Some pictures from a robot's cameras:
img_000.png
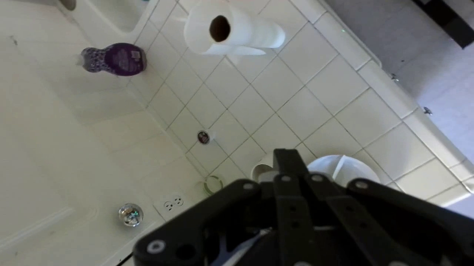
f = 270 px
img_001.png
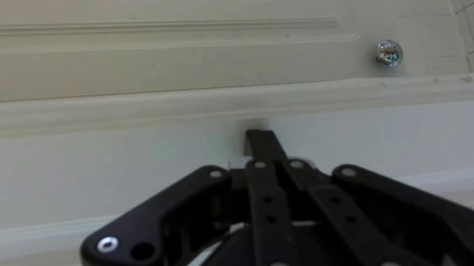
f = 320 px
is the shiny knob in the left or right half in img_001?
right
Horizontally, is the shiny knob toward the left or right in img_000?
left
